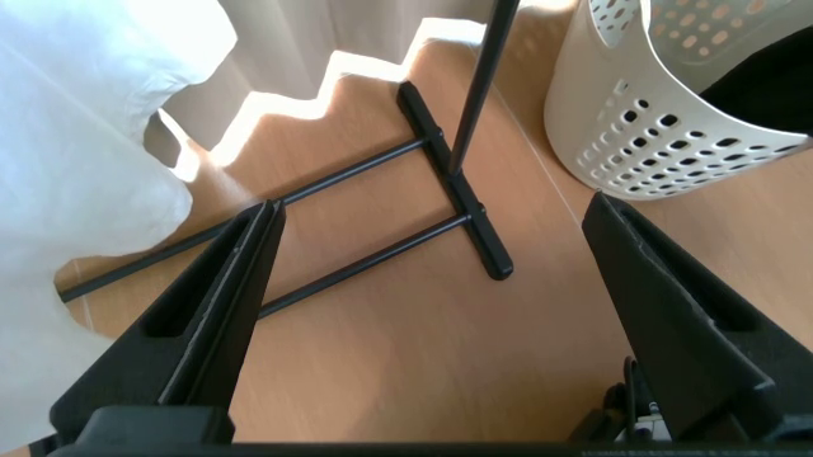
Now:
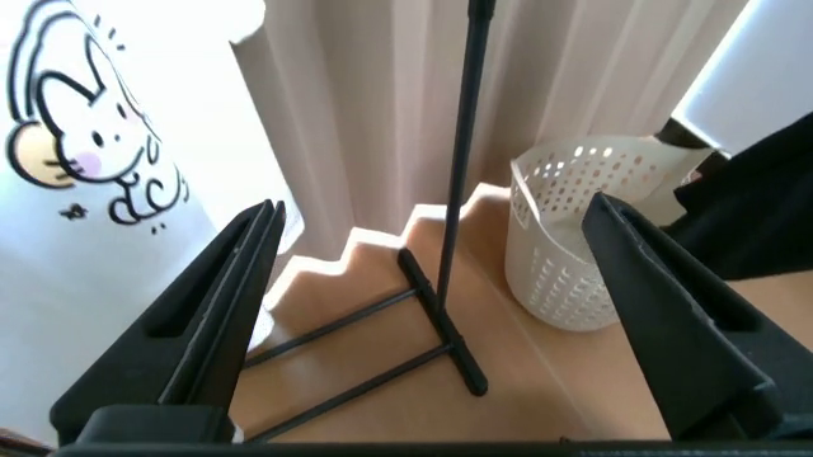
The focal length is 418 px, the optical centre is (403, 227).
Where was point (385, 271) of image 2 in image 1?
[380, 113]
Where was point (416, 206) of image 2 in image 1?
[423, 20]
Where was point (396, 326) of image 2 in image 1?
[395, 190]
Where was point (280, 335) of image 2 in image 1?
[241, 200]
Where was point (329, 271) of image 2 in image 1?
[303, 113]
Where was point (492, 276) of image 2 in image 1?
[525, 123]
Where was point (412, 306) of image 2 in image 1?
[416, 162]
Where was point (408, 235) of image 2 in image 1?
[412, 63]
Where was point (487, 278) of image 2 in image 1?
[518, 126]
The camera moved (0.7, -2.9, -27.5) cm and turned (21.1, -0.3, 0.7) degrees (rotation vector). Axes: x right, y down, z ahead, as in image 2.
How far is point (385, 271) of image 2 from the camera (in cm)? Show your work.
Match in image 1: (380, 113)
Lens distortion: small
Corrected for the turn = (380, 113) rotated by (-21.1, 0.3, -0.7) degrees = (382, 270)
Shift in x = 382 - 385 = -3 px, too small to triangulate
Depth ≈ 110.6 cm
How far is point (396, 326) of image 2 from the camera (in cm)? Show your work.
Match in image 1: (395, 190)
Lens distortion: small
Corrected for the turn = (395, 190) rotated by (-21.1, 0.3, -0.7) degrees = (397, 347)
Shift in y = 347 - 326 = 21 px
Pixels from centre = 347 - 227 = 120 px
Depth = (focal length * move down - pixels from centre * move ahead) / shift = (418 * (-2.9) - 120 * (-27.5)) / 21 = (-1212.2 - (-3300)) / 21 = 2087.8 / 21 = 99.4 cm
